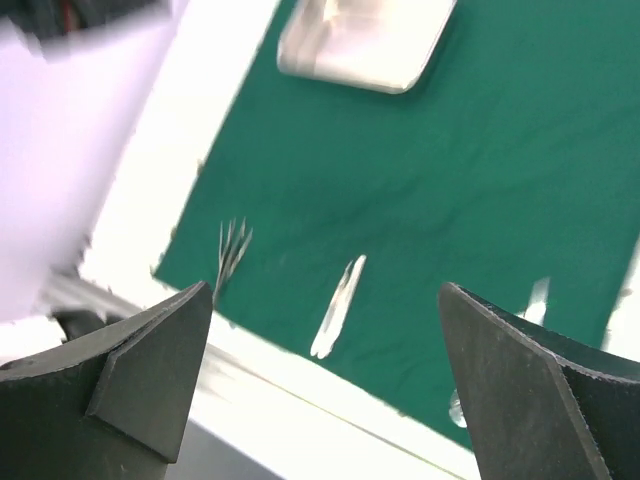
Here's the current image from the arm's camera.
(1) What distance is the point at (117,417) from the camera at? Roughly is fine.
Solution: The range from the camera to the point at (117,417) is 8 centimetres.
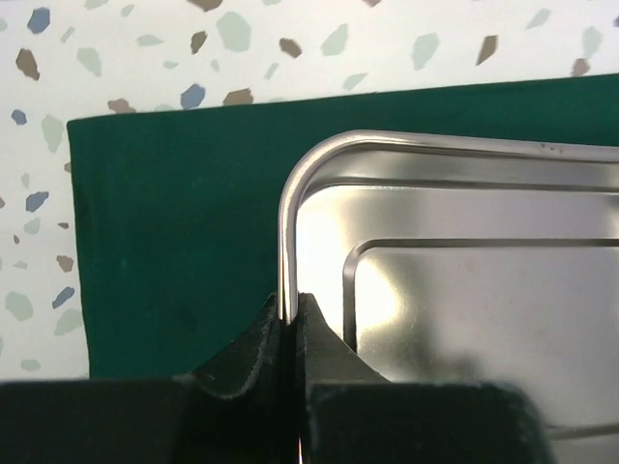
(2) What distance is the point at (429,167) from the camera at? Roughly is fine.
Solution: The range from the camera to the point at (429,167) is 16 centimetres.
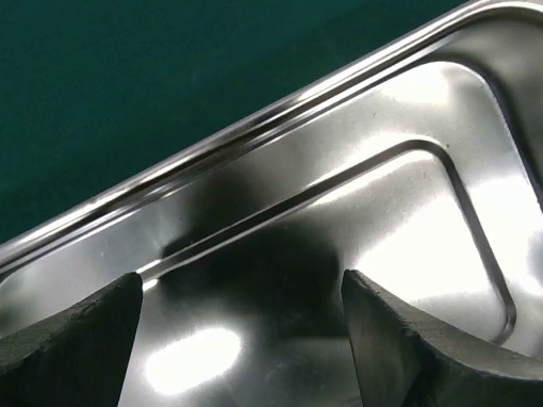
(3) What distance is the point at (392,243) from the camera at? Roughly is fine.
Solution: The range from the camera to the point at (392,243) is 17 centimetres.
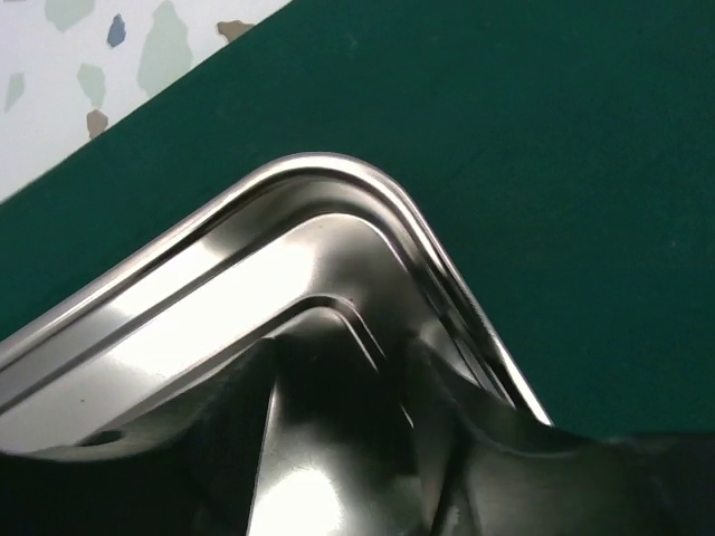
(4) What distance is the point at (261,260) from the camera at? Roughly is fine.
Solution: The range from the camera to the point at (261,260) is 15 centimetres.
